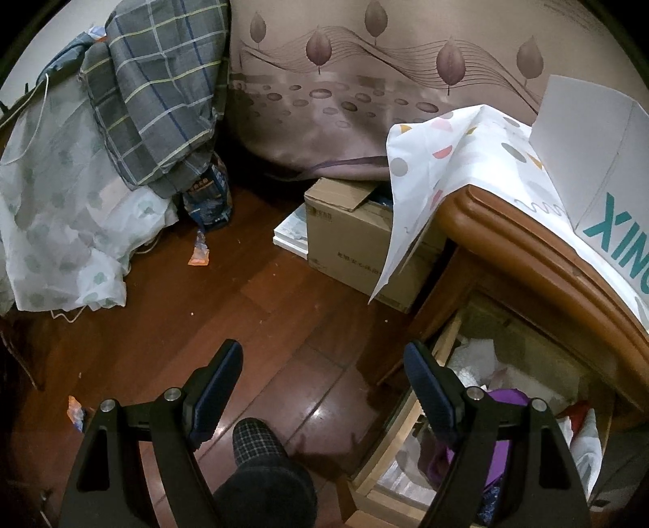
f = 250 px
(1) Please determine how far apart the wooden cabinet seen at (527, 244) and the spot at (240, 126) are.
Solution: Looks like 812mm.
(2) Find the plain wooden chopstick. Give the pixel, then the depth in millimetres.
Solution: I can't spot any plain wooden chopstick.
